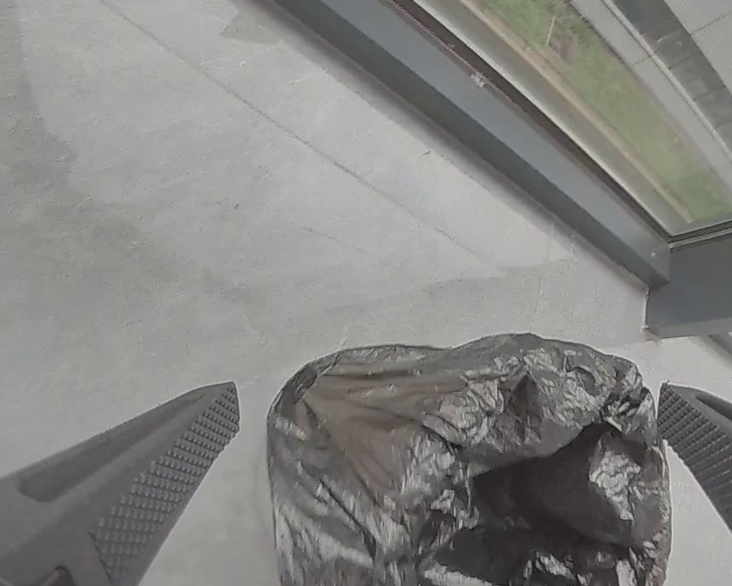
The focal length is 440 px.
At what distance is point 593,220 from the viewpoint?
57.1cm

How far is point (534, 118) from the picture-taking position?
0.524 meters

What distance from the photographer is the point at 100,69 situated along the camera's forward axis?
33.8cm

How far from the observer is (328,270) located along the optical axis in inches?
16.86

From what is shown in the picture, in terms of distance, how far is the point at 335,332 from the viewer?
16.73 inches

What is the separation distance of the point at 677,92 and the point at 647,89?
0.038m

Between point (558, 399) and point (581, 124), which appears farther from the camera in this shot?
point (581, 124)

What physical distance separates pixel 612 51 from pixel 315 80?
13.60 inches

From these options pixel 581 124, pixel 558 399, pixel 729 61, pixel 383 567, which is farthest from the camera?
pixel 581 124

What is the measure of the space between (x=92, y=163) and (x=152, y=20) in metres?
0.154

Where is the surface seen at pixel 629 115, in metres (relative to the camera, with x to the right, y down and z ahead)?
(0.341, -0.218, 0.471)

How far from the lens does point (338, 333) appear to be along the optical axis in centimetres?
42.6

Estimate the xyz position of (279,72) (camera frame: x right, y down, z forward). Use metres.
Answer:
(-0.096, -0.222, 0.418)

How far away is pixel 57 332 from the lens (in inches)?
12.56

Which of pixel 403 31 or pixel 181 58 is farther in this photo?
pixel 403 31

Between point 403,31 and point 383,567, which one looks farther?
point 403,31

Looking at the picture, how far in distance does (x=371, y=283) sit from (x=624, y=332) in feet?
1.487

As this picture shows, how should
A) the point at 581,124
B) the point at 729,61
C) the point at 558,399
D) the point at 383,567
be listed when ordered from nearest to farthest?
the point at 383,567
the point at 558,399
the point at 729,61
the point at 581,124

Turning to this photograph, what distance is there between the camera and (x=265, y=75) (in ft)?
1.349

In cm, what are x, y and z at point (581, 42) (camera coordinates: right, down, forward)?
(24.3, -27.8, 40.5)

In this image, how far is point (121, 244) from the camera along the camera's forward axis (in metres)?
0.346

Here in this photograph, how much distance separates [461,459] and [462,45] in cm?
47.4

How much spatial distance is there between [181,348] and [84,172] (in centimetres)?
16.4
